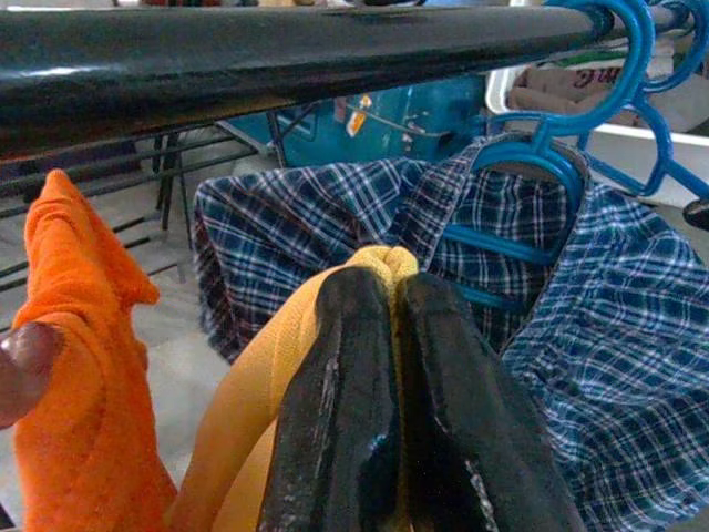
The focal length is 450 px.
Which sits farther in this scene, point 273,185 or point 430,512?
point 273,185

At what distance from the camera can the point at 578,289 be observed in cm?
25.6

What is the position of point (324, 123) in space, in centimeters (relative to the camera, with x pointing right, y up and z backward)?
(-6.3, 26.5, -83.8)

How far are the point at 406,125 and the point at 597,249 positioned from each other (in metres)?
0.53

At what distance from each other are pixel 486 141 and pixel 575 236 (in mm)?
74

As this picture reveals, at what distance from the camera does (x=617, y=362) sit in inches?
10.37

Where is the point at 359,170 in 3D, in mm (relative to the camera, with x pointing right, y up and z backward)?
(1, 56, -264)

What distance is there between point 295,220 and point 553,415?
0.663 feet

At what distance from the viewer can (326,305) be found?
0.280ft

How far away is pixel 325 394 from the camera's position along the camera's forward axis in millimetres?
63

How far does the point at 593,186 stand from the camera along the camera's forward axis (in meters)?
0.24

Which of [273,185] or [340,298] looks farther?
[273,185]

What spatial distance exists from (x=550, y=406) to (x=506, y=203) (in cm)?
13.0

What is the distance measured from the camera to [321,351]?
0.07m

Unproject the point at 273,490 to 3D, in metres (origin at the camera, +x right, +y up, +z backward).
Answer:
(-0.011, -0.029, -0.057)

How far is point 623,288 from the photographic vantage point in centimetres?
25.0

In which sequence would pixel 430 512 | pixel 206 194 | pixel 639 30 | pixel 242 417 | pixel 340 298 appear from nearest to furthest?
pixel 430 512 < pixel 340 298 < pixel 242 417 < pixel 639 30 < pixel 206 194

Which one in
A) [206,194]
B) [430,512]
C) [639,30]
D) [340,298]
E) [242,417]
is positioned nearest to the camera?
[430,512]

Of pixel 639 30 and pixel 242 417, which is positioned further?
pixel 639 30

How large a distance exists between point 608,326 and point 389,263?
8.18 inches

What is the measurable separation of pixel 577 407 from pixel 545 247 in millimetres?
103

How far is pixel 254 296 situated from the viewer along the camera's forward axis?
0.29 metres

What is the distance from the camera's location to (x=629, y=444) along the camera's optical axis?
270 mm
